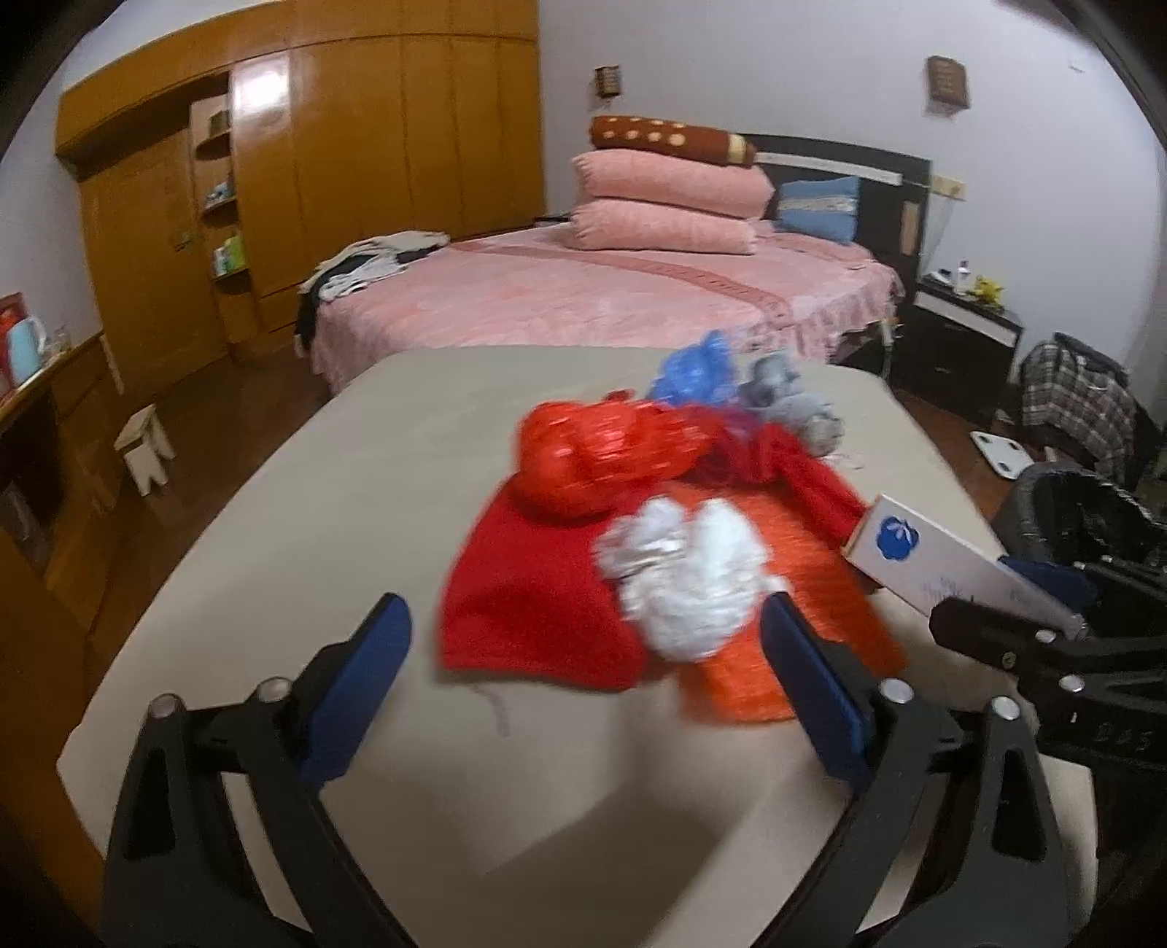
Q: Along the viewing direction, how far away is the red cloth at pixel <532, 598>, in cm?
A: 15.4
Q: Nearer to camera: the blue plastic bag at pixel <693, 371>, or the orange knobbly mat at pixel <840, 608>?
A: orange knobbly mat
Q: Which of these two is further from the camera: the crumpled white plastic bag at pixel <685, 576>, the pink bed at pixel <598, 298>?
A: pink bed
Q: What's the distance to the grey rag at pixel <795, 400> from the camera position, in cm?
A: 24.1
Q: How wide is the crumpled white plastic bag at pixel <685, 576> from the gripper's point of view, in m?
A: 0.058
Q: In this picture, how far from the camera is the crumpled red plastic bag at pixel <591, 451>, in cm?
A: 15.3
